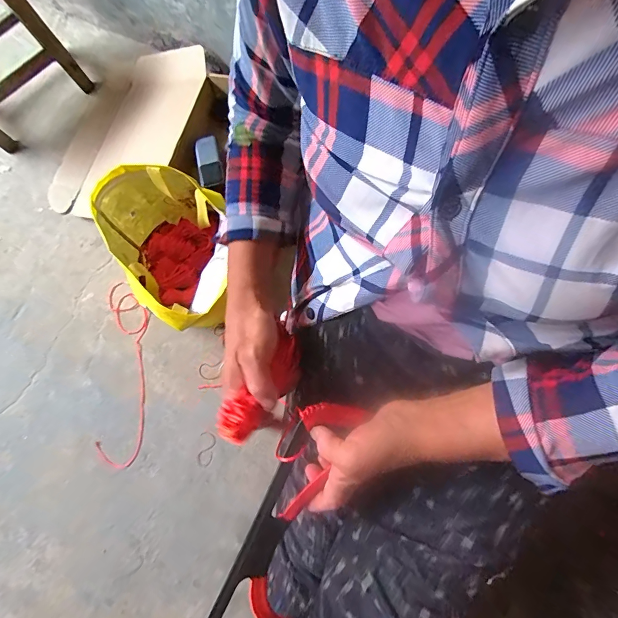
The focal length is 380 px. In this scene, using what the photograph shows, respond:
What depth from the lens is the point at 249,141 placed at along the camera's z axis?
0.39 meters

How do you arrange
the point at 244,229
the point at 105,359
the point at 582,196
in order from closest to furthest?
the point at 582,196, the point at 244,229, the point at 105,359

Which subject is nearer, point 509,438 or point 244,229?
point 509,438

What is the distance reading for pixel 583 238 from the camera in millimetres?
216

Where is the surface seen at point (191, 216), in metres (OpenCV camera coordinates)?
(-0.241, -0.191, 0.778)

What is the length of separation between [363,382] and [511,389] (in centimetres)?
13.8

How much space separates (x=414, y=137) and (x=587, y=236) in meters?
0.12

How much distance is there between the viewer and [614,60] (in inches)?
6.17

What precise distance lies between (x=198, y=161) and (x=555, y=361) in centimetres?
79.4

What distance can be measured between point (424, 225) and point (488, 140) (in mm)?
77

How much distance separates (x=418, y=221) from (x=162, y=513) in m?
0.71

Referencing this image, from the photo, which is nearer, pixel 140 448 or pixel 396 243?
pixel 396 243

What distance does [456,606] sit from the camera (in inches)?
14.40

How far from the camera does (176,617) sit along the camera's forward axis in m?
0.65

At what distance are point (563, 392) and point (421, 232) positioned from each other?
0.533ft

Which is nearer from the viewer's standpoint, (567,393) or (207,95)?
(567,393)

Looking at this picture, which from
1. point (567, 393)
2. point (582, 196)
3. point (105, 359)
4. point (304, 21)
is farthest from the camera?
point (105, 359)

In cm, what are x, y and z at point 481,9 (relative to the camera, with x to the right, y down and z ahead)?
(7.9, -13.6, 17.2)

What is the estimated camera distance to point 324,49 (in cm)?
24.6

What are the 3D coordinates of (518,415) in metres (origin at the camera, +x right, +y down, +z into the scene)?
(0.159, 0.081, 0.288)

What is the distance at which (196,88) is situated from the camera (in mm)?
869

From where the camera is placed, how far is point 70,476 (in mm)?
740

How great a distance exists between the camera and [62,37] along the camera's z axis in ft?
3.38
